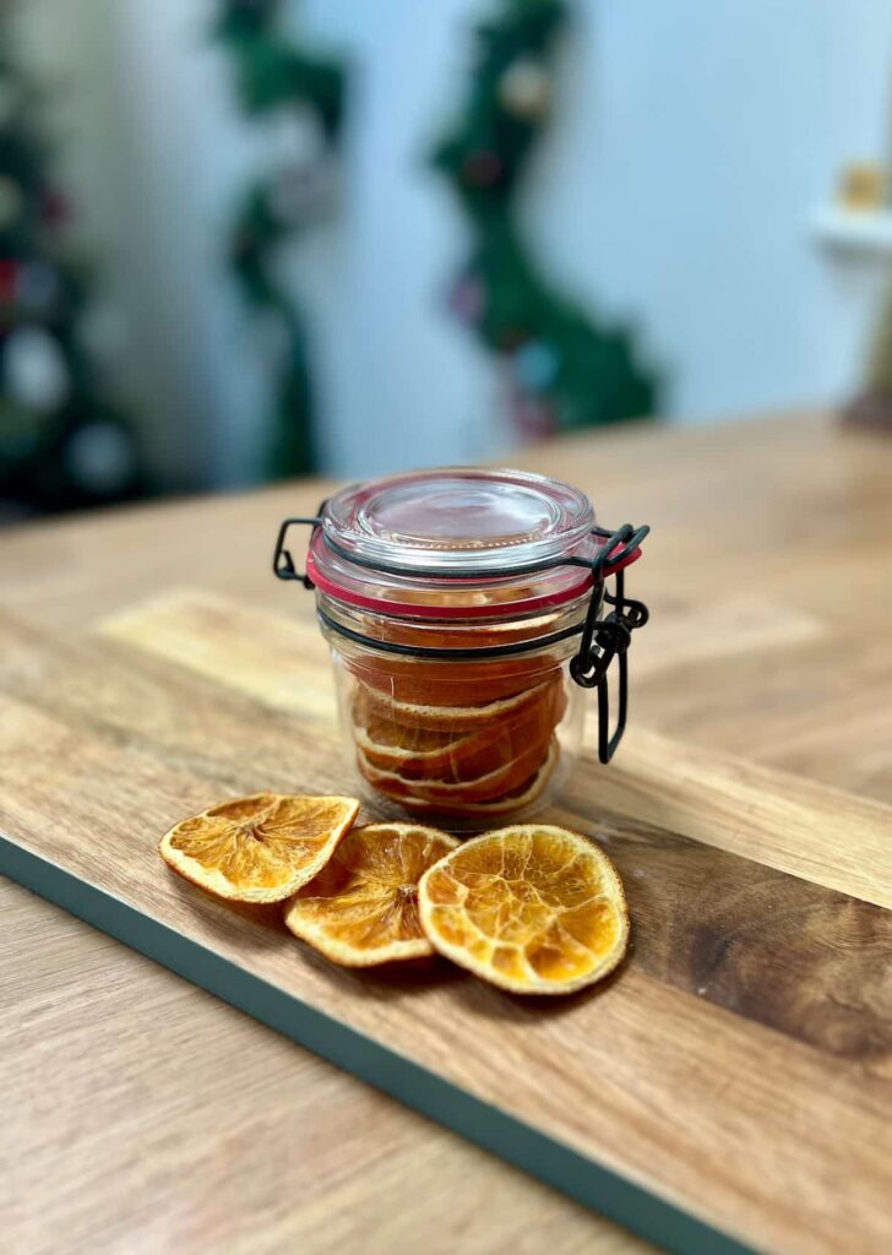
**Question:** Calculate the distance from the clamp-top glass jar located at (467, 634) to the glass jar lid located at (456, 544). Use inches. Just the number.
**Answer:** 0.9

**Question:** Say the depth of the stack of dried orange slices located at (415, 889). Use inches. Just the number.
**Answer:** 17.8

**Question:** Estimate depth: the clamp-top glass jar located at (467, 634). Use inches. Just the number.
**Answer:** 17.9

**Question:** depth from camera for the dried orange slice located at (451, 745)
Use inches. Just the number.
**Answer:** 18.4

